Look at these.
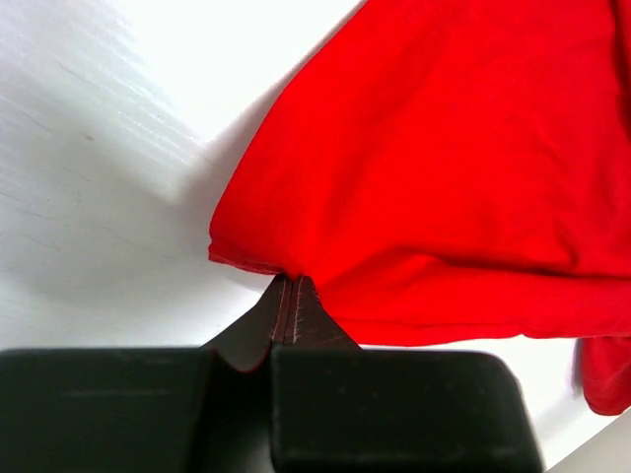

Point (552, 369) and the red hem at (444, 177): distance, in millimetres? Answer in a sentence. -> From point (552, 369) to the red hem at (444, 177) it is 324 mm.
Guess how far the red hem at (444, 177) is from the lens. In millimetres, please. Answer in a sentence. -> In camera coordinates, the red hem at (444, 177) has a depth of 182 mm.
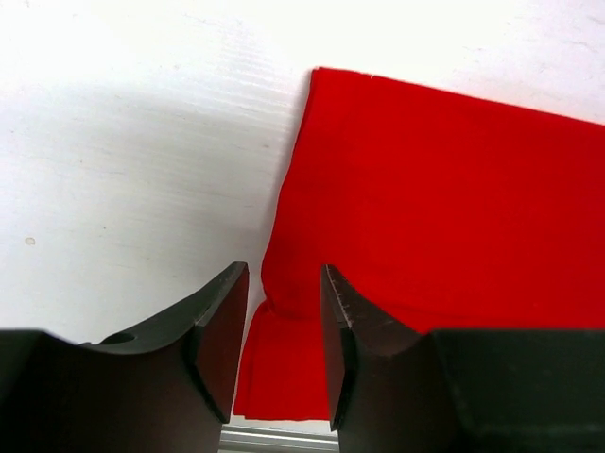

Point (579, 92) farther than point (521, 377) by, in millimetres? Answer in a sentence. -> The depth gap between point (521, 377) and the farther point (579, 92) is 151 mm.
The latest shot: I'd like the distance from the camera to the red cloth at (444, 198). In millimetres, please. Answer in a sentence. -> The range from the camera to the red cloth at (444, 198) is 203 mm.
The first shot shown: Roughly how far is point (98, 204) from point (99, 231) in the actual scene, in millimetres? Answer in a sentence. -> From point (98, 204) to point (99, 231) it is 11 mm.
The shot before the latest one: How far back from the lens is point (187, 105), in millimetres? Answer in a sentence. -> The distance from the camera to point (187, 105) comes out to 126 mm.
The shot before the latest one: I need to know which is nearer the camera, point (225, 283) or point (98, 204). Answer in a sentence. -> Of point (225, 283) and point (98, 204), the lower depth value goes to point (98, 204).
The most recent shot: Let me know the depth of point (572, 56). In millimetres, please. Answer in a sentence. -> Seen from the camera, point (572, 56) lies at a depth of 175 mm.
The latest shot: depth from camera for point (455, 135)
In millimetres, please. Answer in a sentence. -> Point (455, 135) sits 188 mm from the camera.
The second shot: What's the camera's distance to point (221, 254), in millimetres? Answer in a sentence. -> The camera is separated from point (221, 254) by 209 mm.
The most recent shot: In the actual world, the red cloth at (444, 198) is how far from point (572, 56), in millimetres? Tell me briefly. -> Straight-line distance, the red cloth at (444, 198) to point (572, 56): 87 mm.
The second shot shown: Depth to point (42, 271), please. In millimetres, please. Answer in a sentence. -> The distance between the lens and point (42, 271) is 206 mm.
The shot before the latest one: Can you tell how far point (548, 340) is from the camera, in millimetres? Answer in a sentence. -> Along the camera's viewing axis, point (548, 340) is 342 mm out.
